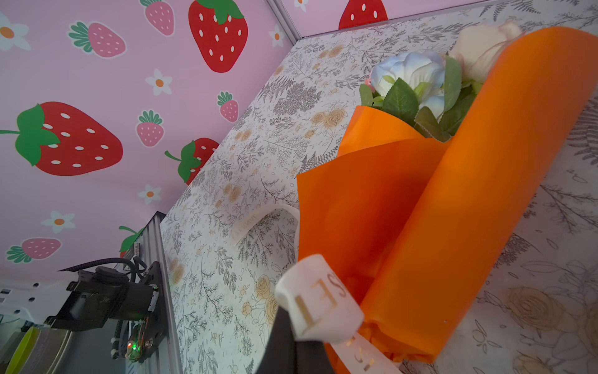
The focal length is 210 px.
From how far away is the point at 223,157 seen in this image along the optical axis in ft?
2.00

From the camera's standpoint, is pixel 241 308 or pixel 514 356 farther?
pixel 241 308

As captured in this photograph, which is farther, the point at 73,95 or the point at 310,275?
the point at 73,95

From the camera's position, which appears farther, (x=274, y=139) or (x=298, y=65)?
(x=298, y=65)

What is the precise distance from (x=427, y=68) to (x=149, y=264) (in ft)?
2.29

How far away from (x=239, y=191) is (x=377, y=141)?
0.34 m

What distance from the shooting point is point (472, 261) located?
147 millimetres

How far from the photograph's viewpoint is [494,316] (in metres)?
0.17

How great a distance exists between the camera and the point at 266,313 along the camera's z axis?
0.29 meters

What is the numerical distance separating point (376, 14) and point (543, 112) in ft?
1.57

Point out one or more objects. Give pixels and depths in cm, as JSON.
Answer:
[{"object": "paper", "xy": [453, 210], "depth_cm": 14.7}, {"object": "white ribbon", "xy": [320, 301], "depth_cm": 6.6}]

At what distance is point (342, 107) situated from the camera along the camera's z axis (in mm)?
404

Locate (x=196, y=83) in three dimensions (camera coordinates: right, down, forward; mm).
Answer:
(-298, -279, 631)

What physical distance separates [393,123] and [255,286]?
0.925 feet

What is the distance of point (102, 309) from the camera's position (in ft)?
1.20

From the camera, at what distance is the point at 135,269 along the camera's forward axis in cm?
51.5

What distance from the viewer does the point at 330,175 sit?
13.9 centimetres

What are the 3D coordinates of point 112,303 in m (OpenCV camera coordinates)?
(-0.331, 0.205, 0.379)
